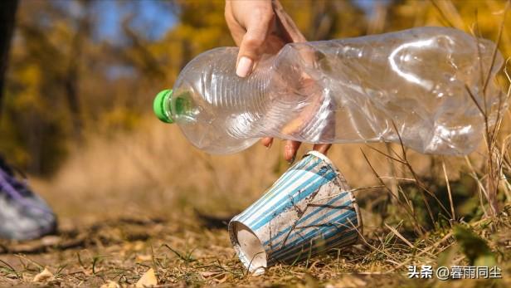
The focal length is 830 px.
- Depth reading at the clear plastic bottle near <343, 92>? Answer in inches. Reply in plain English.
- The camera sees the clear plastic bottle near <343, 92> at a depth of 30.4 inches.
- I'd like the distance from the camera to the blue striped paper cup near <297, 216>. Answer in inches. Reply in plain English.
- The range from the camera to the blue striped paper cup near <297, 216> is 26.1 inches.
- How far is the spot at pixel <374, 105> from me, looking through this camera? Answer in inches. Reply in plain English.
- The spot at pixel <374, 105> appears at a camera distance of 30.3 inches.
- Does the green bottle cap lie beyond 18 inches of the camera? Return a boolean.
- True
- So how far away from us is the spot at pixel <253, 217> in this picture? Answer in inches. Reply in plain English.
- Seen from the camera, the spot at pixel <253, 217> lies at a depth of 26.2 inches.
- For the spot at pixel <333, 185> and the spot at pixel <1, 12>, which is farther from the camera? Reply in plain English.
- Between the spot at pixel <1, 12> and the spot at pixel <333, 185>, the one that lies farther from the camera is the spot at pixel <1, 12>.
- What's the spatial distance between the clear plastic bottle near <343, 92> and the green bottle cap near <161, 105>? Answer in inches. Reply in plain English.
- From the clear plastic bottle near <343, 92> to the green bottle cap near <161, 105> it is 6.6 inches.
